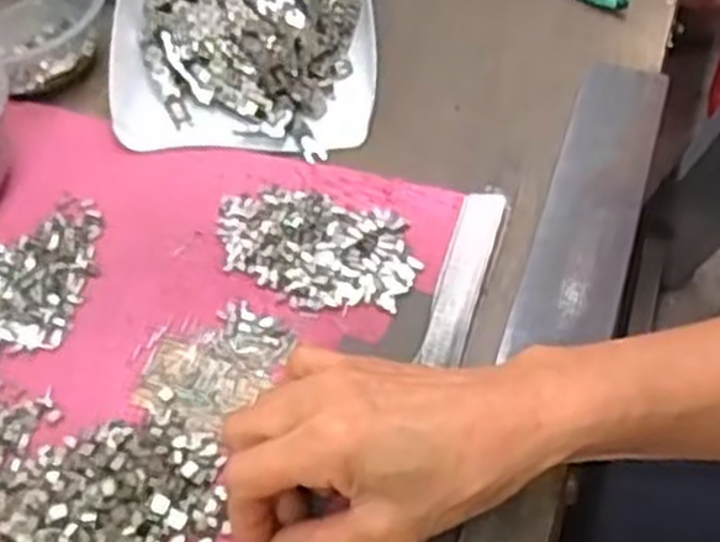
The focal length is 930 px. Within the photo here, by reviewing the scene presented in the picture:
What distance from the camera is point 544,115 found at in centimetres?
53.2

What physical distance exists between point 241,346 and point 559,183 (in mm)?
185

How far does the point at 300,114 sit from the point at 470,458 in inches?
10.21

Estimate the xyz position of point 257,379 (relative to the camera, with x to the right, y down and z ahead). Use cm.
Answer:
(-4.7, 4.9, 44.4)

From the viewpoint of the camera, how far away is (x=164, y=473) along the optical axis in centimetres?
41.5

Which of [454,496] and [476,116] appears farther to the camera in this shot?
[476,116]

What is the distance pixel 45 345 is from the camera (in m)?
0.466

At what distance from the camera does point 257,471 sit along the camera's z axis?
361mm

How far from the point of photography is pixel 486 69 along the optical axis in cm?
56.0

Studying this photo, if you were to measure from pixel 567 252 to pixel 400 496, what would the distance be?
174 millimetres

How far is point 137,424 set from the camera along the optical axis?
0.439 meters

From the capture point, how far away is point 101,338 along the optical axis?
1.534 feet

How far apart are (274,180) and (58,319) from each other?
129mm

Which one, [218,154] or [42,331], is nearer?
[42,331]

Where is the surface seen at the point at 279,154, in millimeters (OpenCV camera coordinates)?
(-45, -66, 525)

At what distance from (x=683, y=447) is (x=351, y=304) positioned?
16.8cm

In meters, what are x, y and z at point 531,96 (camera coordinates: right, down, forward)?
(0.103, -0.103, 0.542)

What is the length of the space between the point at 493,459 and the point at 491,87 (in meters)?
0.272

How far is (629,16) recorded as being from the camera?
22.47 inches

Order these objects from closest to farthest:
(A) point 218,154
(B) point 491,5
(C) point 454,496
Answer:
(C) point 454,496
(A) point 218,154
(B) point 491,5

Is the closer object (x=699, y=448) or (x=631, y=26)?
(x=699, y=448)

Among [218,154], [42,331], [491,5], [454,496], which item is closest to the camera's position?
[454,496]

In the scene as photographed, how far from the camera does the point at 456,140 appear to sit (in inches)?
21.01
